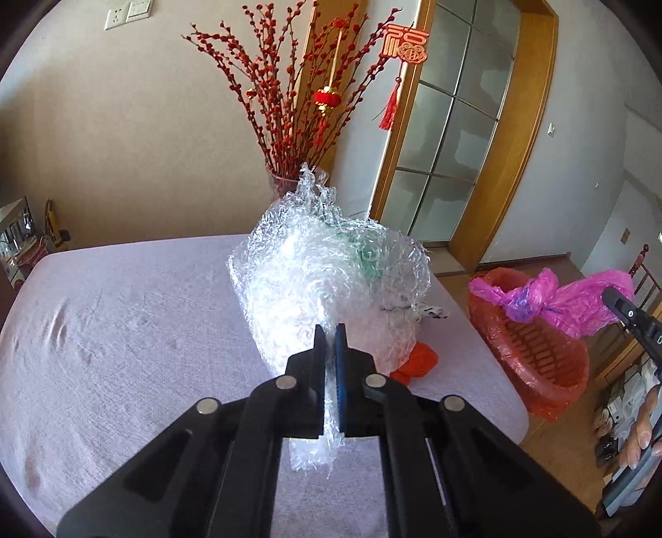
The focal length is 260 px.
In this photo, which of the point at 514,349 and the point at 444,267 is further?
the point at 444,267

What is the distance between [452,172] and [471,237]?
0.490 metres

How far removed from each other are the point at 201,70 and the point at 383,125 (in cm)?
61.1

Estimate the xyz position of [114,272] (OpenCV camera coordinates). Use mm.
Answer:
(-292, 2, 254)

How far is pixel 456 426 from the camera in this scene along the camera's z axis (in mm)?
53

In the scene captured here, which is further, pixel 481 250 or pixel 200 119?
pixel 481 250

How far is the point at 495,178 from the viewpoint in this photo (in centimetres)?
130.5

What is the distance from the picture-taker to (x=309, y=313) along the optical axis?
11.8cm

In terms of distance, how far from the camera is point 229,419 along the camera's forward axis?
0.061 m

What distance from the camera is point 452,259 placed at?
1738mm

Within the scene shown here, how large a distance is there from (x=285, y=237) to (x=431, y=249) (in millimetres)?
1809

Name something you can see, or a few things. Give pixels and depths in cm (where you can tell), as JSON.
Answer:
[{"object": "white table", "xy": [124, 315], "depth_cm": 21.3}, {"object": "basket", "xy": [533, 352]}, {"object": "pink bag", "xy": [558, 296]}, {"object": "red-orange scrap", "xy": [418, 360], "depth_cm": 20.6}]

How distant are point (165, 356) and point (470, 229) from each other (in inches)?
72.34

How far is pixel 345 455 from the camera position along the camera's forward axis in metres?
0.162

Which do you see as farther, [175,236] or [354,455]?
[175,236]

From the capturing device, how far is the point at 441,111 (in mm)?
1086

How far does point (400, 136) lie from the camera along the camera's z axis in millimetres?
827

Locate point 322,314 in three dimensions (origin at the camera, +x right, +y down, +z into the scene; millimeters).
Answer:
(-3, 20, 114)
